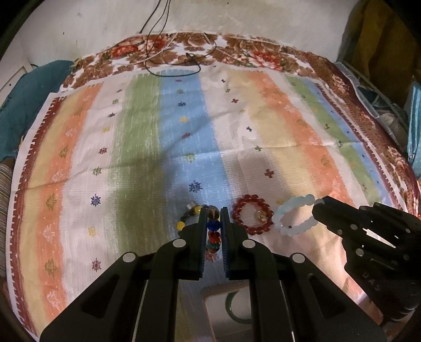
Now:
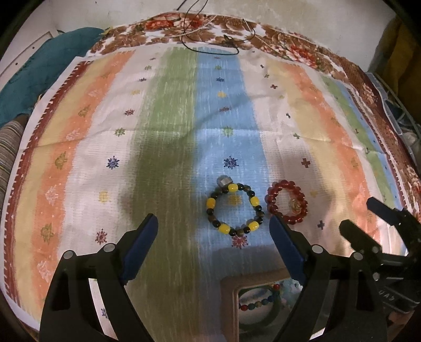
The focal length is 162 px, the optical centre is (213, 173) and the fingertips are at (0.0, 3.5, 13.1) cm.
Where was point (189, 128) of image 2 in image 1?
[155, 159]
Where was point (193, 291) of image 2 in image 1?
[178, 304]
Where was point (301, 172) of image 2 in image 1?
[264, 183]
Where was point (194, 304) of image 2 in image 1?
[181, 314]
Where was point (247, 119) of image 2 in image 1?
[208, 141]
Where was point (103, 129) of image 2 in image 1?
[82, 169]
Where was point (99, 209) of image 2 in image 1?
[91, 242]
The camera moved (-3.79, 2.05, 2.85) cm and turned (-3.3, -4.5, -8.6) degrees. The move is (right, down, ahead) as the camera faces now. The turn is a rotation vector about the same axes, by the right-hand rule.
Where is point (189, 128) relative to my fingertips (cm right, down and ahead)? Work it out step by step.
Same point in image 1: (155, 159)
Lens distortion: too large to triangulate
Depth ≈ 26.6 cm
Right of the camera ≈ -4.1 cm
Down from the camera ≈ -7.7 cm
From the fingertips = (right, down, depth) − fingertips = (-4.1, -7.7, 26.6) − (0.0, 3.5, 13.1) = (-4.1, -11.2, 13.5) cm
Between the fingers? no
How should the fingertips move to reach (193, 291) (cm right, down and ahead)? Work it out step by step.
Same point in image 1: (178, 304)
Lens distortion: too large to triangulate
Depth ≈ 15.7 cm
Right of the camera ≈ -2.4 cm
Down from the camera ≈ 14.2 cm
From the fingertips = (right, down, depth) − fingertips = (-2.4, 14.2, 15.7) − (0.0, 3.5, 13.1) = (-2.4, 10.7, 2.6) cm
Between the fingers? no
